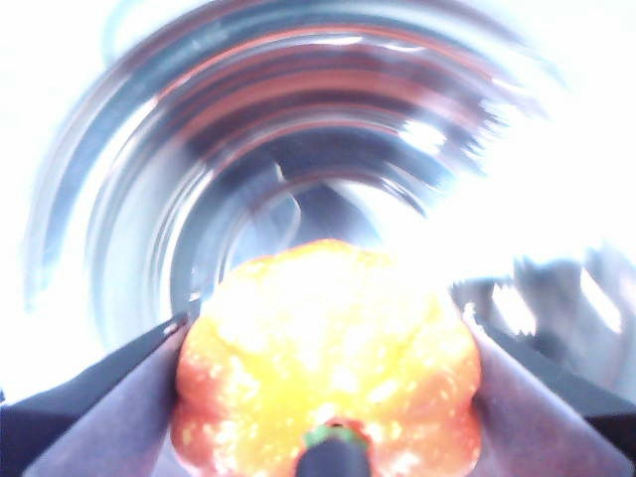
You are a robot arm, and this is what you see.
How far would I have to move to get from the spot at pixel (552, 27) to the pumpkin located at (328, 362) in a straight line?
18.3 cm
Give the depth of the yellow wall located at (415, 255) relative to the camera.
not in the image
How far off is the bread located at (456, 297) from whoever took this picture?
not in frame
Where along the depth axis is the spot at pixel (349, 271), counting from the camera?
10.7 cm
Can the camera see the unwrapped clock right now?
no
